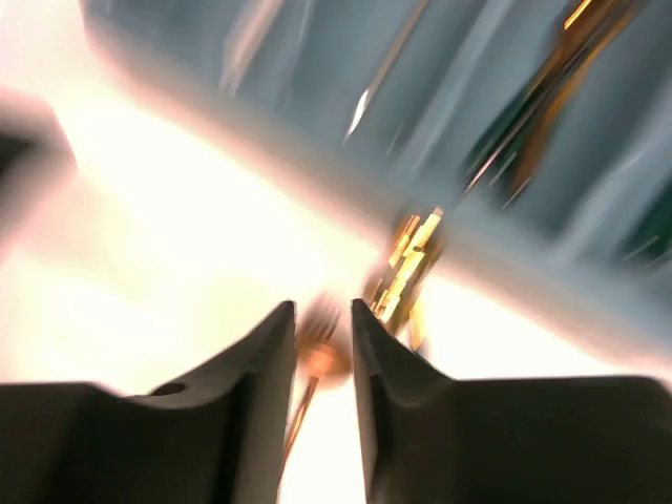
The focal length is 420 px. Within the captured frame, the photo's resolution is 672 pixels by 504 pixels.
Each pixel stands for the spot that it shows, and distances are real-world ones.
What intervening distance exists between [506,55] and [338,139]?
143 millimetres

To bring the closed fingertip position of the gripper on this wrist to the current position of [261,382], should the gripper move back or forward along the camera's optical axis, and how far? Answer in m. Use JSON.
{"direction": "back", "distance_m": 0.062}

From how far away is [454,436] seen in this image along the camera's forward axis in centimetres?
3.2

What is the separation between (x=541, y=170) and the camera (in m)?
0.309

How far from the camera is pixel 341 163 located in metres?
0.337

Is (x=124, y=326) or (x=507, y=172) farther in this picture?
(x=124, y=326)

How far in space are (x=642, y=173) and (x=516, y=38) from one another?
0.451 ft

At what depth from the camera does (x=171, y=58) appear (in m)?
0.361

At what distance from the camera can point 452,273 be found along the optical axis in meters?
0.324

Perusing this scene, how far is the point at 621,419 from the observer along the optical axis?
0.032m

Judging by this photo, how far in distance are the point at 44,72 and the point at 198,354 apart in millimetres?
294

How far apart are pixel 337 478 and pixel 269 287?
0.162 metres

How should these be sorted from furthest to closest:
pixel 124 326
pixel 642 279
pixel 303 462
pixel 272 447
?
pixel 124 326
pixel 303 462
pixel 642 279
pixel 272 447

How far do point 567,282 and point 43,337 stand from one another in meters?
0.441

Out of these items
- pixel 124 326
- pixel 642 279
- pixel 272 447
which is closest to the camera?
pixel 272 447

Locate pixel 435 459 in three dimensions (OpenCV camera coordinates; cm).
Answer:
(0.9, 1.9, 3.8)

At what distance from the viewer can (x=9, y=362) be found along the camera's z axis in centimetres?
36.8

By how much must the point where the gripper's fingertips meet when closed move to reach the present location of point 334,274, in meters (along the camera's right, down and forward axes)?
(0.002, -0.004, 0.186)

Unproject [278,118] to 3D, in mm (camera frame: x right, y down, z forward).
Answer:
(-50, -114, 346)

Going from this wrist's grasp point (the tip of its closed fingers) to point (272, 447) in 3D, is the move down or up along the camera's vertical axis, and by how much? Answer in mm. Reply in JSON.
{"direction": "down", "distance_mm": 27}

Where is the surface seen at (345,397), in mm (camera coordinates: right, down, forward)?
(6, 113, 330)

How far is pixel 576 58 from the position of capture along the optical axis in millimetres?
306

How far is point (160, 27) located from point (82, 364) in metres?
0.304

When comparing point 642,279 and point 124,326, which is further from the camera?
point 124,326

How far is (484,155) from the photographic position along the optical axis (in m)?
0.318

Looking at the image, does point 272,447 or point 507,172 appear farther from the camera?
point 507,172

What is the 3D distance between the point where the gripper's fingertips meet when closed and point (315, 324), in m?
0.189
